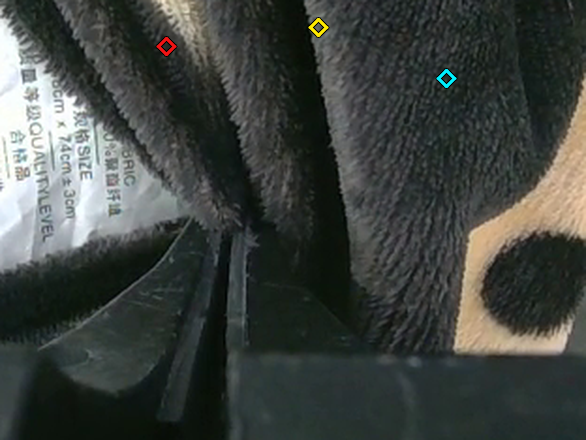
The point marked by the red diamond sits 117 mm from the camera.
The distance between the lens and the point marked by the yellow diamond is 108 mm.
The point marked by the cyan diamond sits 109 mm from the camera.
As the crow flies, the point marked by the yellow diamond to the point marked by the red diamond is 26 mm.
